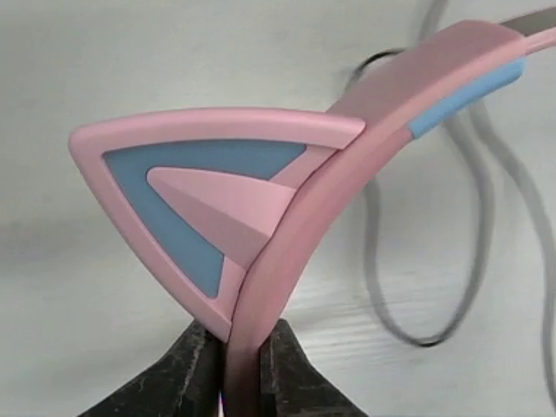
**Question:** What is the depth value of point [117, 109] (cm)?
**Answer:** about 29.3 centimeters

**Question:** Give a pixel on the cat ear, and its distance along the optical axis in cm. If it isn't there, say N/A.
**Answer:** [203, 189], 10.8 centimeters

